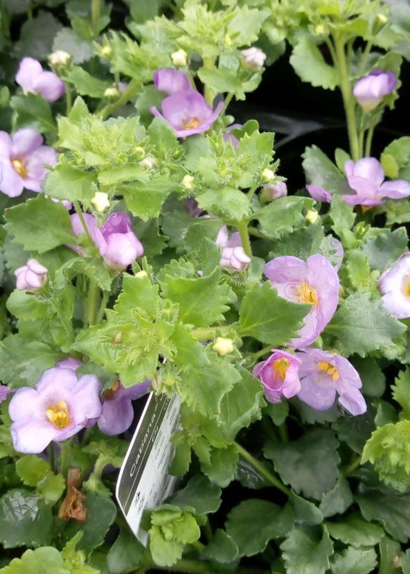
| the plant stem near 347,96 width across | 4 millimetres |
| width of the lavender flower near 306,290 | 22 millimetres |
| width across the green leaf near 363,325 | 22 millimetres |
